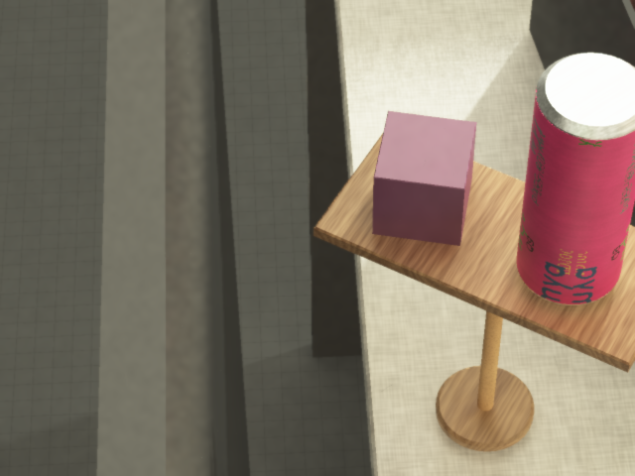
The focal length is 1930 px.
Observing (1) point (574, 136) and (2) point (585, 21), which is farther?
(2) point (585, 21)

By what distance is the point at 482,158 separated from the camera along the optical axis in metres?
1.245

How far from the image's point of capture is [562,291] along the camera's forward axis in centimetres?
95.7

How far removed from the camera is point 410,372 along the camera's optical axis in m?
1.142

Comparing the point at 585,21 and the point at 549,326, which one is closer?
the point at 549,326

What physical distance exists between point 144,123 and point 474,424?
1.664ft

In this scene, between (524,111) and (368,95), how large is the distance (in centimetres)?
10.3

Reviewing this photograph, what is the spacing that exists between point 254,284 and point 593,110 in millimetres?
1488

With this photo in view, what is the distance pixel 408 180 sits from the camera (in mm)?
962

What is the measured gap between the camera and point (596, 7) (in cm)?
114.6

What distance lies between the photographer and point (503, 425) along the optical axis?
1.109m

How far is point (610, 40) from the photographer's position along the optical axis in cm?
112.9

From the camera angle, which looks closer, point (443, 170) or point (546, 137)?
point (546, 137)

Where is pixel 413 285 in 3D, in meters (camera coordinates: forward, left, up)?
(1.182, -0.059, -0.029)

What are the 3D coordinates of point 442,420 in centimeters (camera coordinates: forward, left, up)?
(111.3, -7.2, -10.5)

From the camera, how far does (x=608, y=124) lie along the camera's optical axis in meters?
0.867

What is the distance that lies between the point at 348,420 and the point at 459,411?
1109 mm
